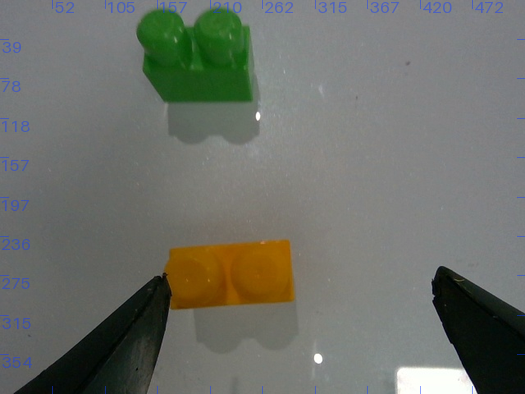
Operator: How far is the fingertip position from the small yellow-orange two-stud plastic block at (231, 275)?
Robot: 6.0 centimeters
